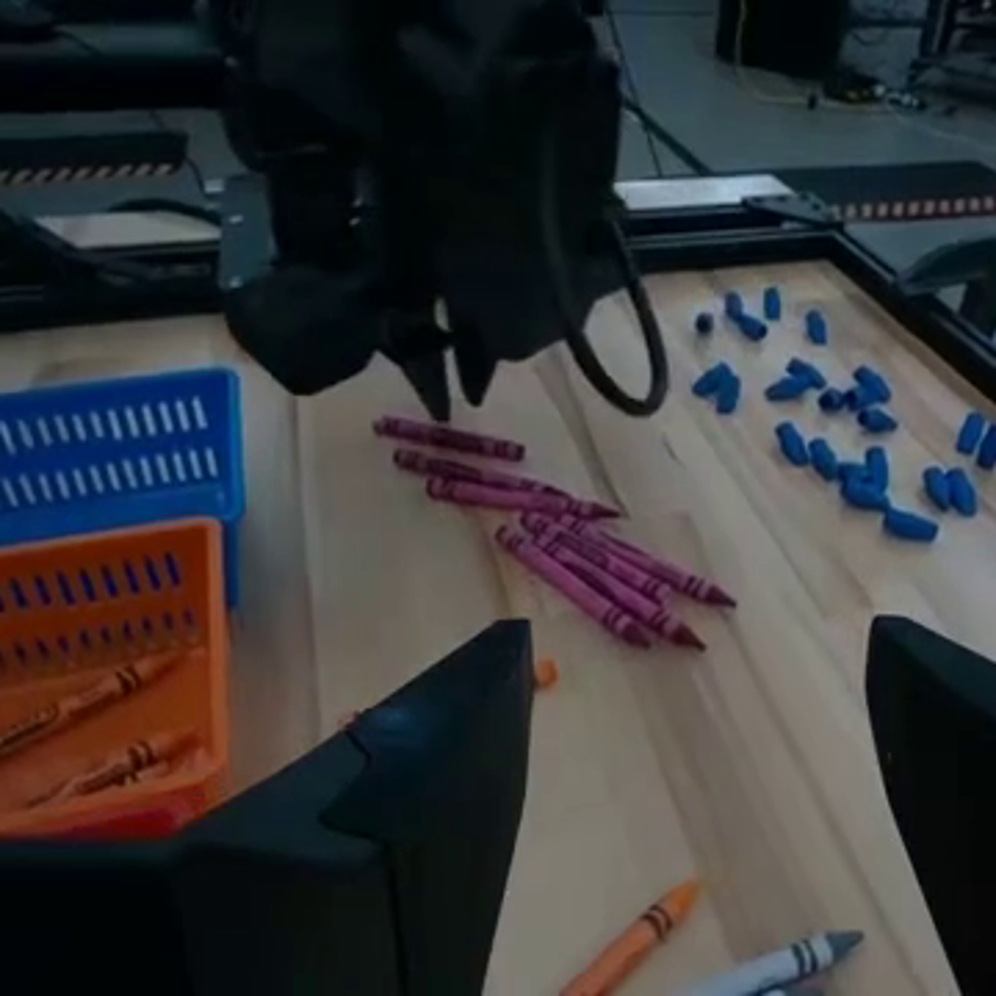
- If a plan requires the silvery grey crayon seen at (803, 958) to be left of the gripper in the camera view, is that requirement met?
= no
- Would it be wrong to say the silvery grey crayon seen at (803, 958) is in the right half of the picture?
= no
